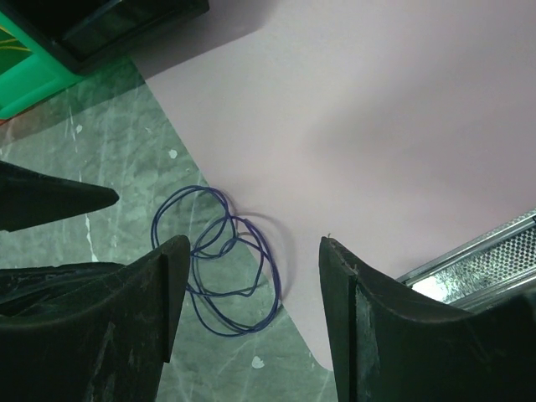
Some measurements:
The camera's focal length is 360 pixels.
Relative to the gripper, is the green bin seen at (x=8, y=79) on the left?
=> yes
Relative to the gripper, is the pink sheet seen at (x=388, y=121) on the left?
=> no
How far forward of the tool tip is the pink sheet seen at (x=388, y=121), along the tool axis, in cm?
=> Looks like 6.8 centimeters.
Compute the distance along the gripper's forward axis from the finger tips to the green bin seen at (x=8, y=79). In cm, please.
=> Close to 16.4 centimeters.
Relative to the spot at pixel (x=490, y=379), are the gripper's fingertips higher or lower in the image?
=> In the image, the gripper's fingertips appear higher than the spot at pixel (x=490, y=379).
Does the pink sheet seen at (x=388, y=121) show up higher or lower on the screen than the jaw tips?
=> The pink sheet seen at (x=388, y=121) is higher in the picture.
